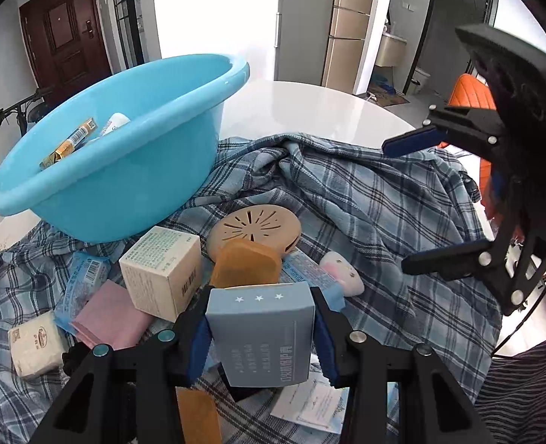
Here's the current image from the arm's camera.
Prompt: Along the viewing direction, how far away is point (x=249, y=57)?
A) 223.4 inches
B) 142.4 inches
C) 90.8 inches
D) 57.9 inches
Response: D

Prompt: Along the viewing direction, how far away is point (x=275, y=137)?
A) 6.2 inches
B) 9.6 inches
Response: B

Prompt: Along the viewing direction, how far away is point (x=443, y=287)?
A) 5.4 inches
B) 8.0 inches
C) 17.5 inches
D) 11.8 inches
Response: B

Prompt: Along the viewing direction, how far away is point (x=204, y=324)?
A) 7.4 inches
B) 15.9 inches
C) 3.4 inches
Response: C

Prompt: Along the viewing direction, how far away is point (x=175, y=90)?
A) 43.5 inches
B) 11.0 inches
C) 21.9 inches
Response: B

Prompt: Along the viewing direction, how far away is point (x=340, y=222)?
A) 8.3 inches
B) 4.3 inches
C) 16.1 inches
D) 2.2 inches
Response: A

